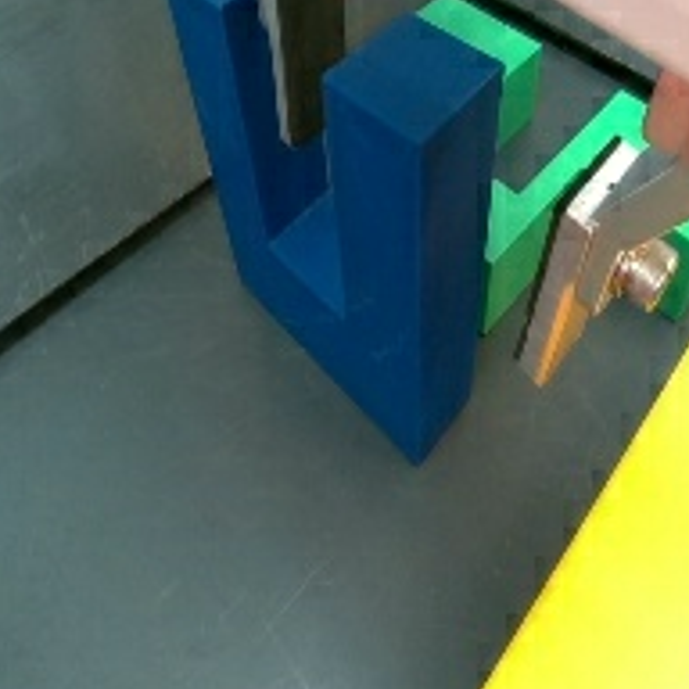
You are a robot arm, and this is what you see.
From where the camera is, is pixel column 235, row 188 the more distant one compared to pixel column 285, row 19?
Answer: yes
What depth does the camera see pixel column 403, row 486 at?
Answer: It's roughly 188 mm from the lens.
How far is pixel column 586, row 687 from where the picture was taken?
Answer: Around 119 mm.
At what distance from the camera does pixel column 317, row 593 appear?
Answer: Its depth is about 174 mm.
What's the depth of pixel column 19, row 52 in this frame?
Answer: Approximately 230 mm.
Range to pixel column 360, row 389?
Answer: It's roughly 192 mm from the lens.
